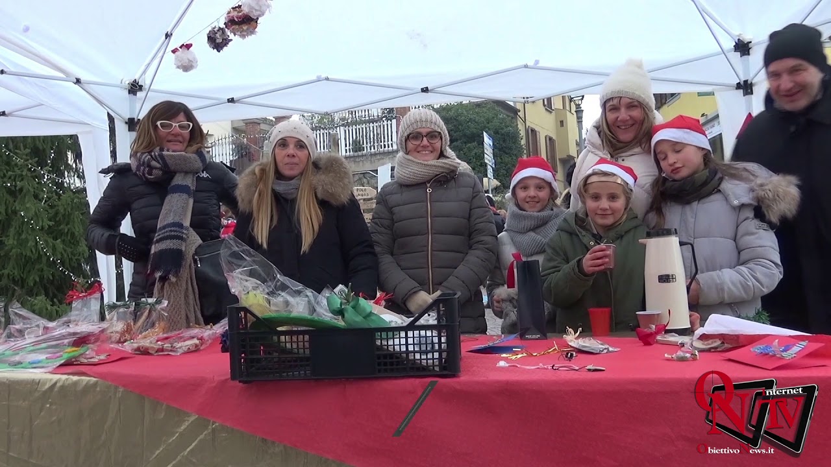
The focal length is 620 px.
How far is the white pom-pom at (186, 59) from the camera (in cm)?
349.2
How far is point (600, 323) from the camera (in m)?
1.802
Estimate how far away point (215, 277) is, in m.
2.510
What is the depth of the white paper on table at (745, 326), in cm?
142.1
